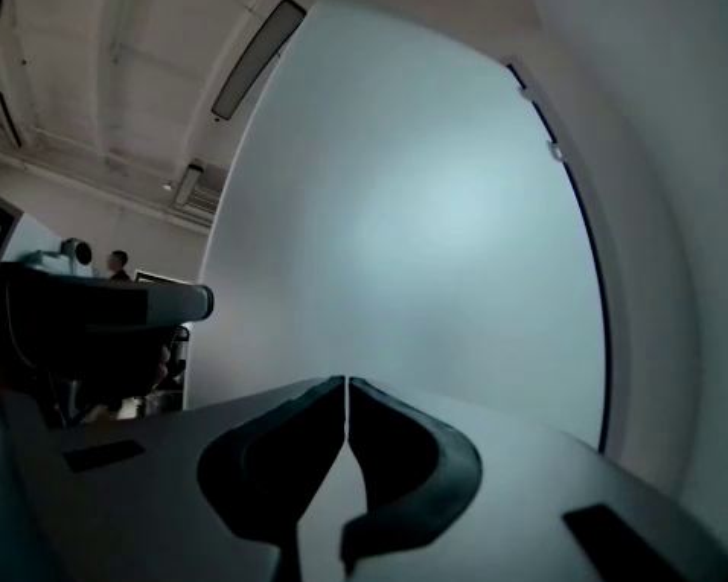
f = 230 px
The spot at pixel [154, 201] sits 118.1 in from the camera.
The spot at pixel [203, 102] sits 74.0 in from the camera.
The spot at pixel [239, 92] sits 48.4 in from the camera.
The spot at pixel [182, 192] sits 100.2 in from the camera.
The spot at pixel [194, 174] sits 87.6 in from the camera.
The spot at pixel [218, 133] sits 95.4 in from the camera.
